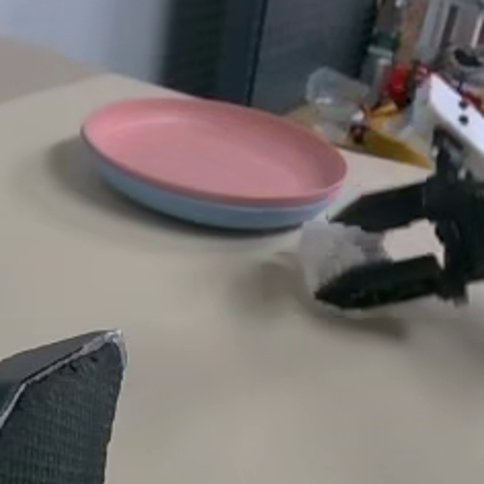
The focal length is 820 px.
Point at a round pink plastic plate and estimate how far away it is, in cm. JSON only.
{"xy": [226, 152], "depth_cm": 64.2}
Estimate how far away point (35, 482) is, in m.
0.076
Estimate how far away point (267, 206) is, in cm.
52.7
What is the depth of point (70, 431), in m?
0.085
